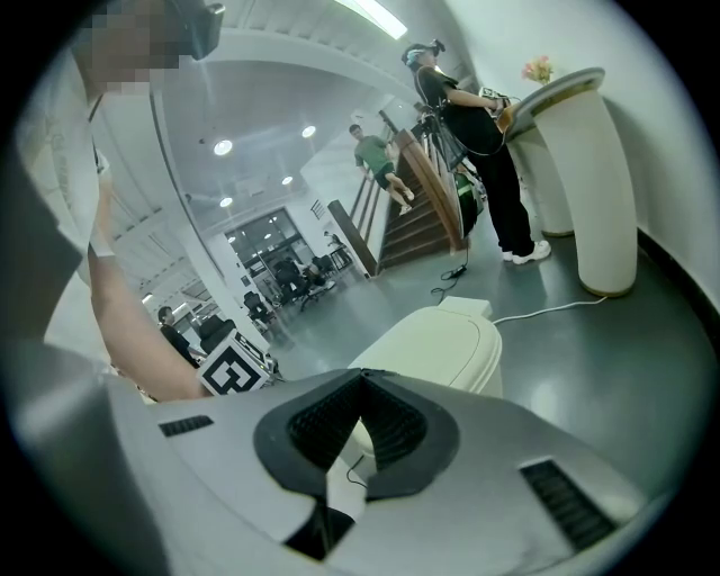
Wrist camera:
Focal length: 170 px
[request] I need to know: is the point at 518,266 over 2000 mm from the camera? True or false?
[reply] false
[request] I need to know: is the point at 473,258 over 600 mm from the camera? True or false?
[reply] true
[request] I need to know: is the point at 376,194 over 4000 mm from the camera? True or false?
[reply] false
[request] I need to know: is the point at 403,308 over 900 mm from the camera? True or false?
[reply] true
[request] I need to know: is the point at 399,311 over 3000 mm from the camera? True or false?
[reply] false
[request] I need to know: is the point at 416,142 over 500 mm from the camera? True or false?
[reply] true
